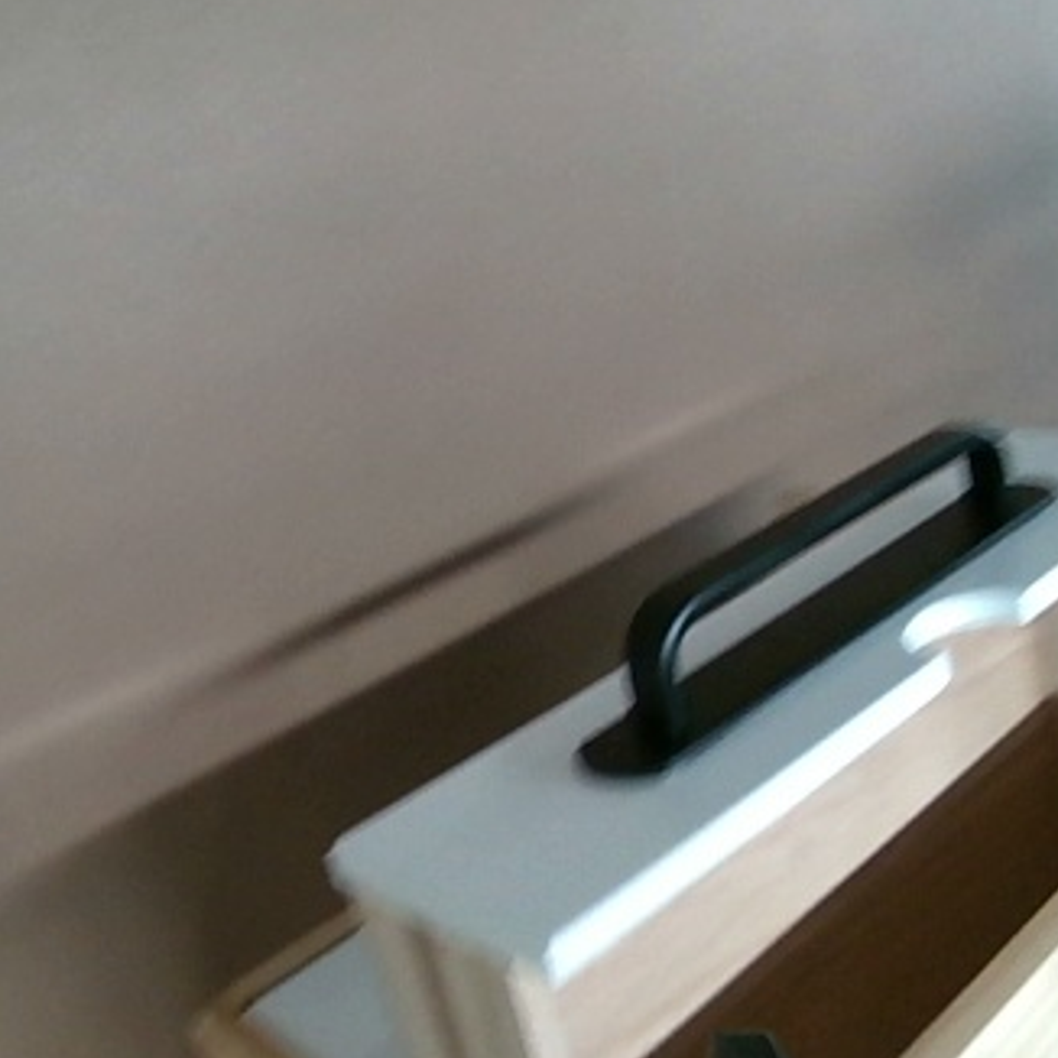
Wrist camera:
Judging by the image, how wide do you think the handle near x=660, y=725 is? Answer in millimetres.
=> about 37 mm
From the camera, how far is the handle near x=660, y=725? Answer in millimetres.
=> about 308 mm
